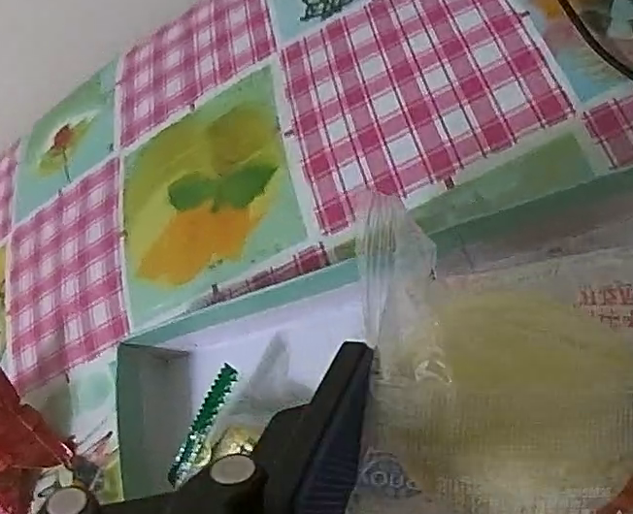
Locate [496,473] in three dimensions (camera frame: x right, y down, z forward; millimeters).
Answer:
(32, 42, 105)

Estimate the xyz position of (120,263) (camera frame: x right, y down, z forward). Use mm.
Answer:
(-114, 6, 331)

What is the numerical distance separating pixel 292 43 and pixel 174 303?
0.508 ft

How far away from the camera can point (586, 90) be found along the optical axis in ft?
0.742

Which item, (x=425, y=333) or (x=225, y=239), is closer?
(x=425, y=333)

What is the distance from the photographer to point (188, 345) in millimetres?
275

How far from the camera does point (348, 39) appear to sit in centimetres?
30.4

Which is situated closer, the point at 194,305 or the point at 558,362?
the point at 558,362

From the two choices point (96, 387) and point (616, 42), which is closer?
point (616, 42)

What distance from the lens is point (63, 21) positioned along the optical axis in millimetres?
390

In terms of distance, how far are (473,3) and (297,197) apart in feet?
0.424

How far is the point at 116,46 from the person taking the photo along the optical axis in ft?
1.351

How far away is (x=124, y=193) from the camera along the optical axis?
35.0 centimetres

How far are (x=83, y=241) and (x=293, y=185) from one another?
0.157 metres

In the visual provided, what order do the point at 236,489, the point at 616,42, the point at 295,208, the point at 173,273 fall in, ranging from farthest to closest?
1. the point at 173,273
2. the point at 295,208
3. the point at 616,42
4. the point at 236,489

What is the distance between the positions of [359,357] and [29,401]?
312 mm

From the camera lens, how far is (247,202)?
29.6 centimetres

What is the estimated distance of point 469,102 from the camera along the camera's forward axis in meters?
0.252

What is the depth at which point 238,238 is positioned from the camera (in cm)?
29.2

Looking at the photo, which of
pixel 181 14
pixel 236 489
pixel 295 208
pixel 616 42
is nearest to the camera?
pixel 236 489

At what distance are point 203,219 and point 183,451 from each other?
11.6cm

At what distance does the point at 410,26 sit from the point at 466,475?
0.239 meters

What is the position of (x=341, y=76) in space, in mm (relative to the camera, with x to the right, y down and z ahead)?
(10, -91, 294)
